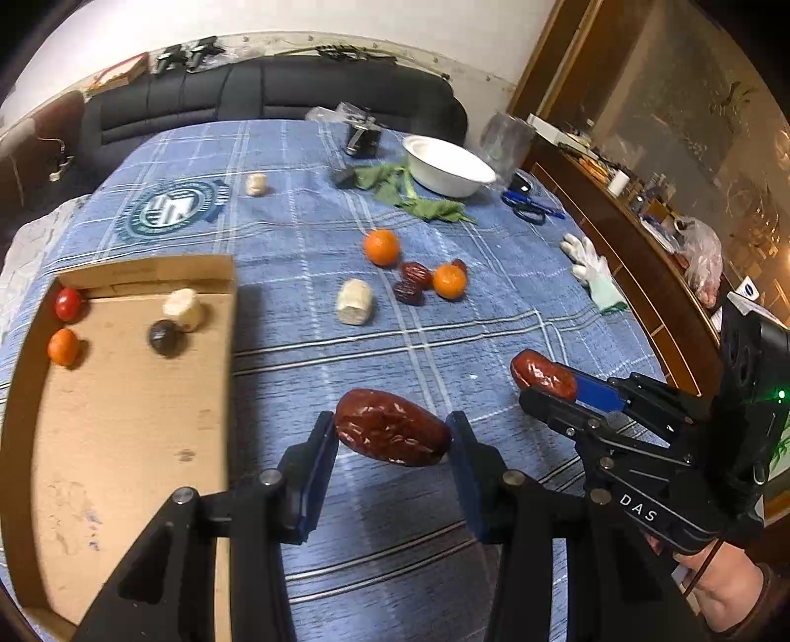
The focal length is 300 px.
Prompt: Is the left half of the image free of the dark round fruit at pixel (163, 335)?
Response: no

Prompt: To wedge a folded napkin into the gap between the dark round fruit at pixel (163, 335) and the wrinkled red date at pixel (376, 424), which side of the wrinkled red date should it go against, from the camera's view: left or right?
Response: left

Prompt: Which side should I shove the shallow cardboard box at pixel (149, 402) from, right or left, so it slides out of the frame across the more distant side edge?
Response: left

Prompt: After a pan to centre the shallow cardboard box at pixel (149, 402) that goes twice as far as needed, on which side of centre does the shallow cardboard box at pixel (149, 402) end up, left or right?
Response: right

